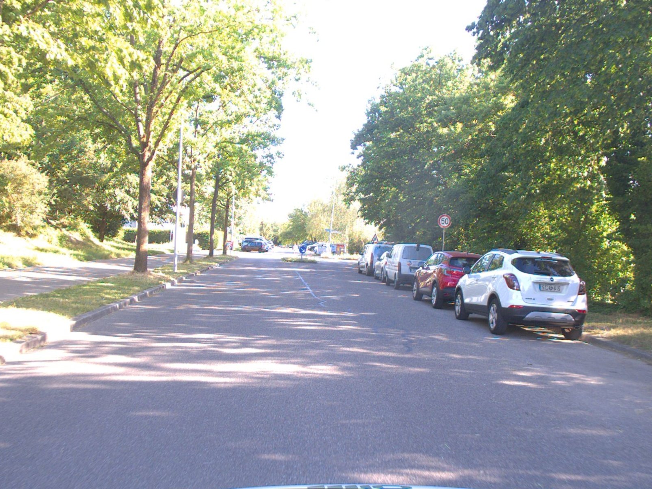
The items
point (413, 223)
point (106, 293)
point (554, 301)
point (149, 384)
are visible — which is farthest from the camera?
point (413, 223)

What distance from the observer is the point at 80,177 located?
117 ft

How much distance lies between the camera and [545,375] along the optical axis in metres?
8.47

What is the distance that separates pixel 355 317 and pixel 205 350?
17.3 feet

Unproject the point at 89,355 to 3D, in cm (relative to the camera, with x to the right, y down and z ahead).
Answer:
(-310, 140, 865)

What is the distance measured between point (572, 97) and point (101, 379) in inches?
396

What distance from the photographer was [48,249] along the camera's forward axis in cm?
3225

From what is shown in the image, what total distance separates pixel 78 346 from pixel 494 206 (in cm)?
1655

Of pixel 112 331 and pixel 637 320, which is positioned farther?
pixel 637 320

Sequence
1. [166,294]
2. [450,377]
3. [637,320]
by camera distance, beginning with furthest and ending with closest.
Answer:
[166,294]
[637,320]
[450,377]

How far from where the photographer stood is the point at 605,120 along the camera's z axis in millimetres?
14574

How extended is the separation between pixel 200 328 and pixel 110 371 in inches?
156

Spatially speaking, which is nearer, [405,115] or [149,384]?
[149,384]

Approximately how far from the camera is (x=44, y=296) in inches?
576

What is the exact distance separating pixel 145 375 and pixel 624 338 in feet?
29.5

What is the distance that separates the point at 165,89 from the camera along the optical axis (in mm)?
23378

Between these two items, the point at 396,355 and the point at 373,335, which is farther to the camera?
the point at 373,335

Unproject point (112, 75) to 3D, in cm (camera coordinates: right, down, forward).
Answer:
(-359, -271, 1104)

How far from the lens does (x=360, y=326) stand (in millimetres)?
12610

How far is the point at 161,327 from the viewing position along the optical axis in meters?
11.8

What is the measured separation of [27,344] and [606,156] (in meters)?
13.2

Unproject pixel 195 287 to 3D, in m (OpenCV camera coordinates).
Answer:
(-4.35, 1.37, 21.99)

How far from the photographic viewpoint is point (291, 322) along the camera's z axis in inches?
508
